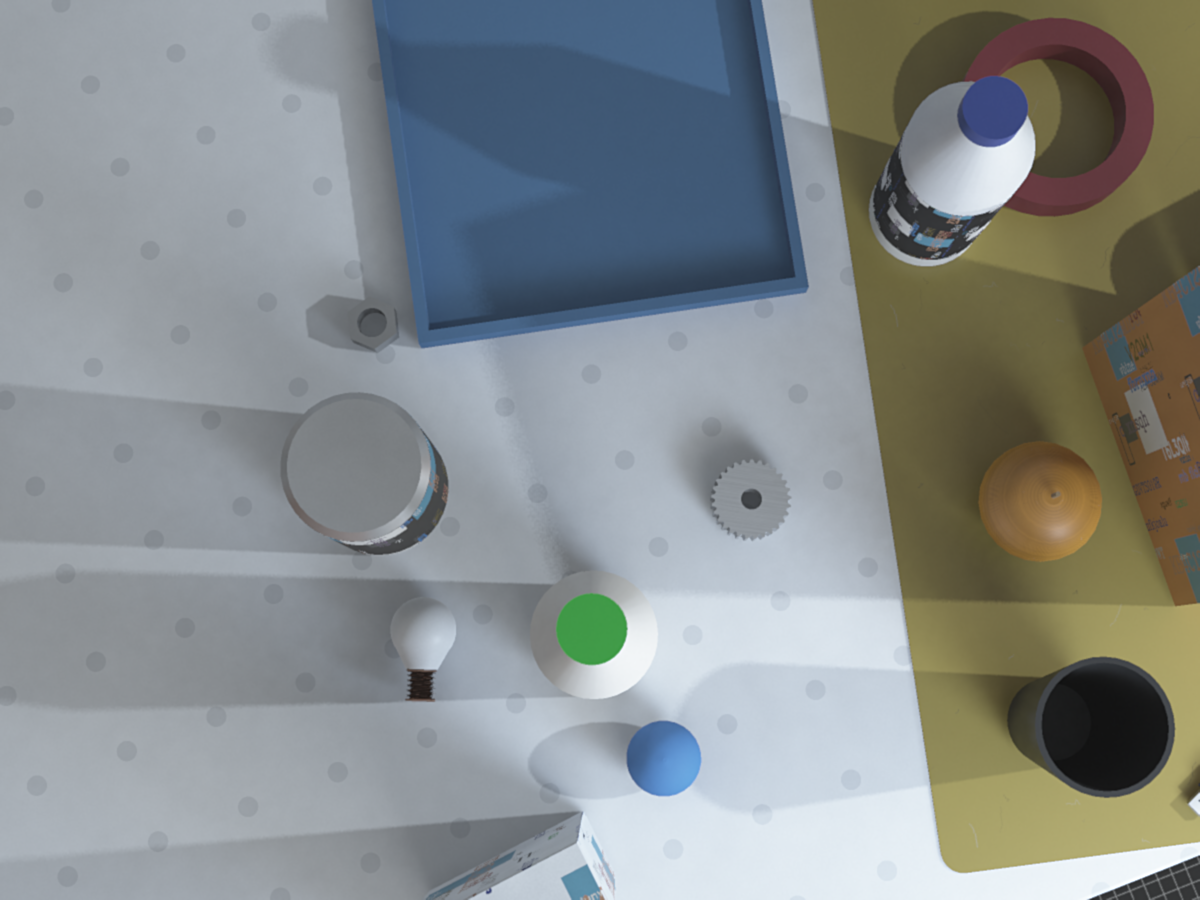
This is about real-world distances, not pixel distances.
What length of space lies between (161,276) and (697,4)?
0.338 meters

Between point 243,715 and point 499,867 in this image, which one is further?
point 243,715

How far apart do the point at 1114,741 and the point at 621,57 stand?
459 mm

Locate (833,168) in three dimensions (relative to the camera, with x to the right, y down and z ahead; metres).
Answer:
(0.131, -0.158, 1.018)

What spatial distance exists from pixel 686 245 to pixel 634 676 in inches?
11.01

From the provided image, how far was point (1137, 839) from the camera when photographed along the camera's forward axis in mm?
970

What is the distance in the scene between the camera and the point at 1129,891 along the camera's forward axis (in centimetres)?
189.3

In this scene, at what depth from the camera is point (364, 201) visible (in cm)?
101.7

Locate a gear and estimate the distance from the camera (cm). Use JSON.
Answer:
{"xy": [758, 485], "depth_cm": 97.8}

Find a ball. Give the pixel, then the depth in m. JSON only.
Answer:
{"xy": [663, 758], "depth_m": 0.939}

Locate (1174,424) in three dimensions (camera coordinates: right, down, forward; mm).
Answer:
(284, -13, 897)

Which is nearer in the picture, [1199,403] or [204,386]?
[1199,403]

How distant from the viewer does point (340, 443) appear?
889 mm

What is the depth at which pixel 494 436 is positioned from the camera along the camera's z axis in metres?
1.000

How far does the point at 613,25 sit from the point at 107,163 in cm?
29.6

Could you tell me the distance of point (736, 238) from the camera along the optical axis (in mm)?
1011

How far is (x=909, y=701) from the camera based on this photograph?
0.981 m

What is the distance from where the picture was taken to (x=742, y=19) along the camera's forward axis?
102.6cm

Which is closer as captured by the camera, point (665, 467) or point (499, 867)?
point (499, 867)
